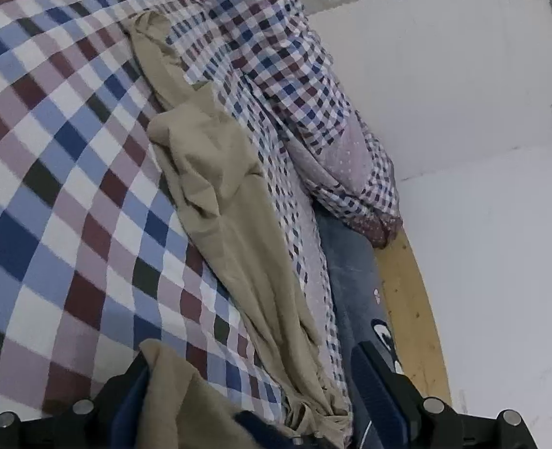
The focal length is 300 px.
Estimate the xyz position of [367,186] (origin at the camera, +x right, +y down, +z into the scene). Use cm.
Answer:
(33.5, -14.4, 105.8)

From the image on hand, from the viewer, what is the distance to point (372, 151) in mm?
1096

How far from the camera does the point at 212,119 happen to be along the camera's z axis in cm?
30.4

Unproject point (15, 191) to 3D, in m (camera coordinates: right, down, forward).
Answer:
(-0.125, -0.022, 0.103)

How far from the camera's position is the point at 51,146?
0.139 m

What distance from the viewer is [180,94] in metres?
0.300

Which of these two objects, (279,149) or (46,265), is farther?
(279,149)

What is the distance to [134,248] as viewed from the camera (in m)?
0.192

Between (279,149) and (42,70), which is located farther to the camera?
(279,149)

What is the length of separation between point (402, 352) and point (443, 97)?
1227mm

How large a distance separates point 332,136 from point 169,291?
0.782 meters

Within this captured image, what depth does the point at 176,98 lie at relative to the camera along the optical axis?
29.6cm

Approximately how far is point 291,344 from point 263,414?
12.0cm

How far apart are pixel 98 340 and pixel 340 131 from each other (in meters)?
0.888

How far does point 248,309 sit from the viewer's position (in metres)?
0.319

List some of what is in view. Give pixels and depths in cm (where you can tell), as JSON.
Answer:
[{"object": "wooden bed rail", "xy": [406, 300], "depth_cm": 121.1}, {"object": "white wall", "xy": [503, 126]}, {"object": "checked quilt", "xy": [286, 78], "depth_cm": 71.1}, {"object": "blue blanket", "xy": [353, 290], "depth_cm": 102.3}]

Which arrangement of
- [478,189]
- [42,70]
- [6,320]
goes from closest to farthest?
[6,320] < [42,70] < [478,189]

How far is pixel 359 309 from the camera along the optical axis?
964mm
